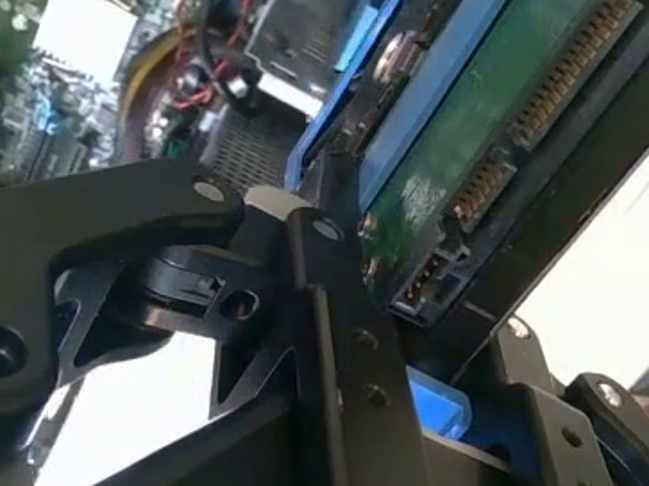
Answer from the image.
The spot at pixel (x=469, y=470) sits 4 inches from the camera.
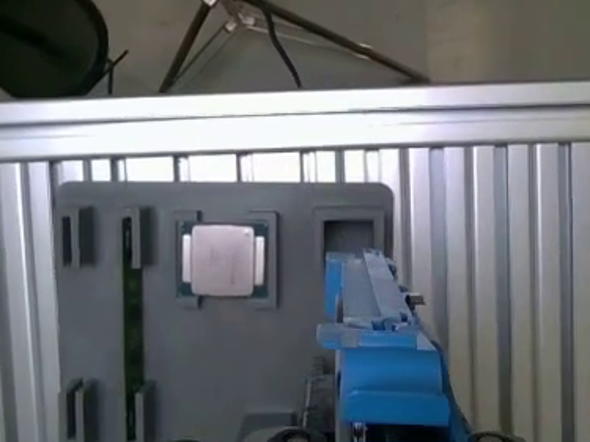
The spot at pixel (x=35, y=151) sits 16 inches from the camera.
